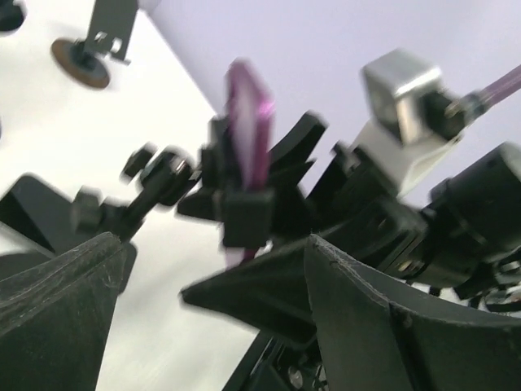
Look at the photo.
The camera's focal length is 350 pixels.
How far must I push the gripper forward so the fingertips line up with the purple-cased phone at (250, 102)? Round it.
The purple-cased phone at (250, 102): 6 centimeters.

aim check on the purple-cased phone at (250, 102), tolerance 2 centimeters
Return a boolean.
False

